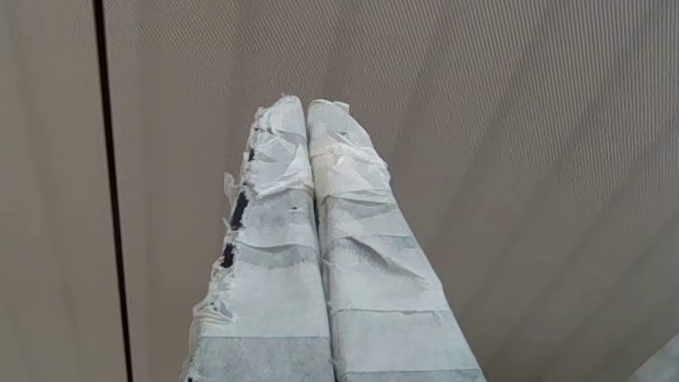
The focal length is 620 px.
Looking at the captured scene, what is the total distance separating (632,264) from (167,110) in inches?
12.33

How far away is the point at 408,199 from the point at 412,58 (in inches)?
3.80

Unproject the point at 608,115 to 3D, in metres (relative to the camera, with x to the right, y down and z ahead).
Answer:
(0.136, -0.039, 0.336)

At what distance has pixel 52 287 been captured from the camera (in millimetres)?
402

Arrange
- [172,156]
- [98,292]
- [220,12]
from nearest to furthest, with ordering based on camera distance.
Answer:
[220,12]
[172,156]
[98,292]

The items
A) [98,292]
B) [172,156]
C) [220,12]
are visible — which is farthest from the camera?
[98,292]

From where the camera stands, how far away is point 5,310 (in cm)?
41.7

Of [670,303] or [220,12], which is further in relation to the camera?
[670,303]

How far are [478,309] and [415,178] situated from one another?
144 mm

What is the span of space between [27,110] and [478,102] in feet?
0.754

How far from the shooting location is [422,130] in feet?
1.088

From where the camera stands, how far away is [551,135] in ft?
1.123

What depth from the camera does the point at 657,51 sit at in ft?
1.020

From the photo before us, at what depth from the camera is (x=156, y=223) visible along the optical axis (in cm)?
36.4

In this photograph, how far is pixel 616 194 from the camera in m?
0.379

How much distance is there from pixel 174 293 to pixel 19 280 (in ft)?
0.344

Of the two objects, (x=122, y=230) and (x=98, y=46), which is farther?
(x=122, y=230)

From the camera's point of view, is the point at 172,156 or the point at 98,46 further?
the point at 172,156

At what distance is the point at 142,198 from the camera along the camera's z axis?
1.141 ft

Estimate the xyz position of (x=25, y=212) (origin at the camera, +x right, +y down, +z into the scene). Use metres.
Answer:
(-0.187, 0.013, 0.346)

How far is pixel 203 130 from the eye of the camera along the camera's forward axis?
1.040 ft

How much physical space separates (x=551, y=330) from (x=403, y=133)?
0.234 m

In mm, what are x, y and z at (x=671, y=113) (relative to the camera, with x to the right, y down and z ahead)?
(168, -40, 339)
